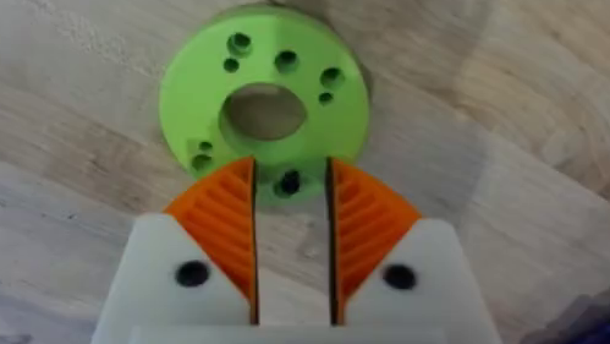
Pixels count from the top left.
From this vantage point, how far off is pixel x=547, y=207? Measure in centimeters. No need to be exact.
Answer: 24cm
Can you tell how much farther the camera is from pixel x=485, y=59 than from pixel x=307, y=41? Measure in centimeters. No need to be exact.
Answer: 3cm
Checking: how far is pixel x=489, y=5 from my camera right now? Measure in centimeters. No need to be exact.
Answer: 18cm
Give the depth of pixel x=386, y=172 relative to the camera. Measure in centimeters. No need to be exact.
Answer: 23cm
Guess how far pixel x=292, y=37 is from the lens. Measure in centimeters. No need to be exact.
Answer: 17cm
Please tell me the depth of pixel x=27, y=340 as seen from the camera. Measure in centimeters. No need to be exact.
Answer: 30cm
